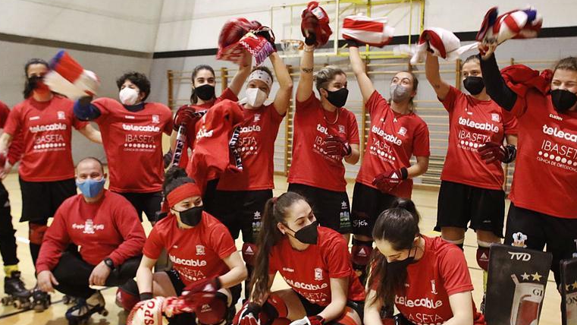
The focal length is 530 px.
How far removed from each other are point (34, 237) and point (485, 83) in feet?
11.2

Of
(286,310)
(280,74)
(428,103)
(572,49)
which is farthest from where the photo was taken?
(428,103)

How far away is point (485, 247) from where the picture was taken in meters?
3.73

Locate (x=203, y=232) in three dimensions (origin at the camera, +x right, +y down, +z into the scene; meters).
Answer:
(-0.51, 0.42, 3.18)

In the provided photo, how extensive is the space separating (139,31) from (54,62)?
429 inches

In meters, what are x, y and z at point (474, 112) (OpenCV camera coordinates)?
(1.28, -0.34, 3.72)

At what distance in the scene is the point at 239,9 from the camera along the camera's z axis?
12903 mm

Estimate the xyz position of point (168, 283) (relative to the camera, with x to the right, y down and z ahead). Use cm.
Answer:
(-77, 78, 337)

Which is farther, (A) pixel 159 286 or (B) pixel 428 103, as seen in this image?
(B) pixel 428 103

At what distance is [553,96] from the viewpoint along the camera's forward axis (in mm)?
2878

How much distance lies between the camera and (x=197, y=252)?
3.19 m

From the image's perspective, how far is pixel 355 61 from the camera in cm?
374

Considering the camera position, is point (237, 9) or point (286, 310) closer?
point (286, 310)

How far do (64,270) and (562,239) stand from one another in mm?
3144

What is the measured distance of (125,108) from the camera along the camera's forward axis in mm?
4133

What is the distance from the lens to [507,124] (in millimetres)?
3688

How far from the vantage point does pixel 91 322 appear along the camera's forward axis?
3.85m

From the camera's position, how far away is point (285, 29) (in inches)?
478

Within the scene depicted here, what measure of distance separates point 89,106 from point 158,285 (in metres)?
1.46

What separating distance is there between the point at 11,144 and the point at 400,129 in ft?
10.0

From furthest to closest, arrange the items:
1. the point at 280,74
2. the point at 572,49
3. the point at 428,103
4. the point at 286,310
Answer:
the point at 428,103, the point at 572,49, the point at 280,74, the point at 286,310

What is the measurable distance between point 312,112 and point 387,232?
5.06 feet

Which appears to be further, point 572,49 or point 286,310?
point 572,49
